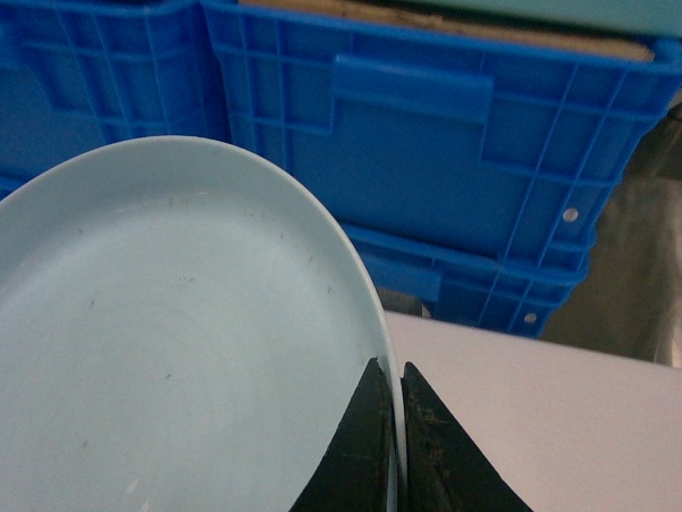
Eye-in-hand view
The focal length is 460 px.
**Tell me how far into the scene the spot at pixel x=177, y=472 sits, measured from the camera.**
4.4 inches.

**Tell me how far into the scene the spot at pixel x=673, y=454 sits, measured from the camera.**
11.7 inches.

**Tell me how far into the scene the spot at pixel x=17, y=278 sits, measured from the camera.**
6.0 inches.

